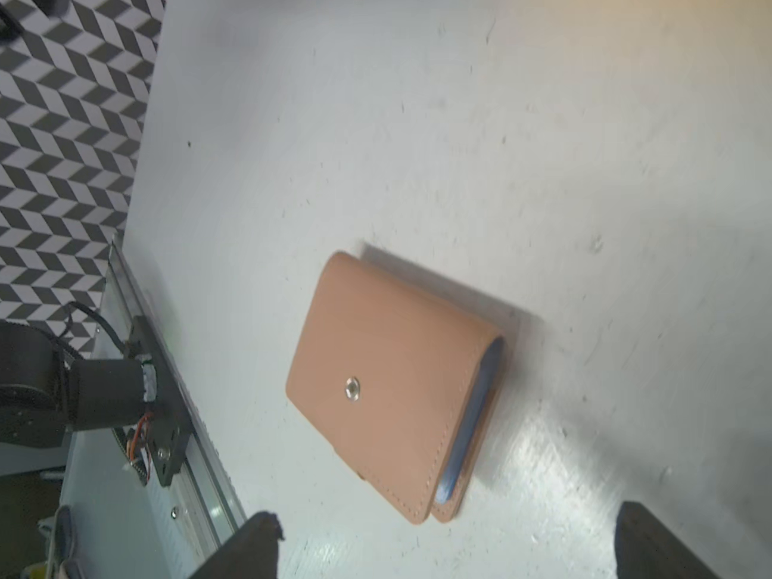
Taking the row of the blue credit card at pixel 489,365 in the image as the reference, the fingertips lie below it.
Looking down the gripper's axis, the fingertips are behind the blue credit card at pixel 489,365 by 5.8cm.
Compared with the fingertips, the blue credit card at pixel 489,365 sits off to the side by 2.9cm right.
